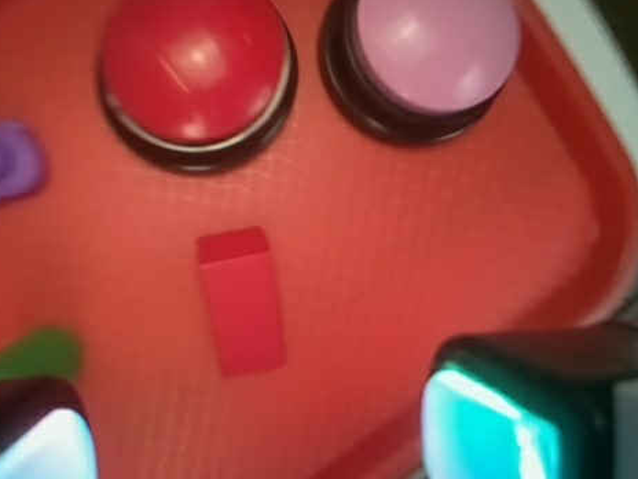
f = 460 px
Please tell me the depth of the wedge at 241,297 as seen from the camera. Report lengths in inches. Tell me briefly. 7.5 in from the camera.
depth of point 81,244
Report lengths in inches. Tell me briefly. Approximately 7.7 in.
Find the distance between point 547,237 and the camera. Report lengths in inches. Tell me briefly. The depth is 9.3 in.
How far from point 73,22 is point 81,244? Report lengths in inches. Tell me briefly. approx 4.1 in
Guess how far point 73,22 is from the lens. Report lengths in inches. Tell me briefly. About 7.6 in from the camera.
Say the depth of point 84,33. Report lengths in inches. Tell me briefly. 7.7 in from the camera.
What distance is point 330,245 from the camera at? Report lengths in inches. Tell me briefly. Looks like 8.5 in.
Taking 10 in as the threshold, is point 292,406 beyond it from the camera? No.
